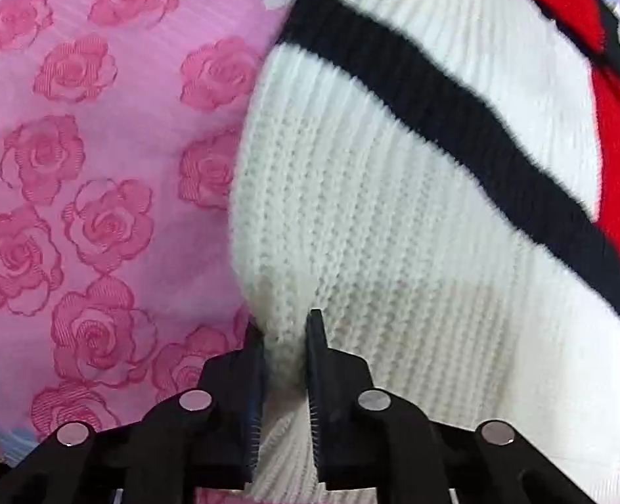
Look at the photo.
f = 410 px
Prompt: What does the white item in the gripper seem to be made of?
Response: It seems to be made of knitted yarn.

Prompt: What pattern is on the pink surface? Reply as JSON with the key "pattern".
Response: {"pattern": "roses"}

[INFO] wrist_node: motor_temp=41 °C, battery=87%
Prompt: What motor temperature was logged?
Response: 41 °C

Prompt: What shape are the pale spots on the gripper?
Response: They are round.

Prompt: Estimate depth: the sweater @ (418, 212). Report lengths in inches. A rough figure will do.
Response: 6

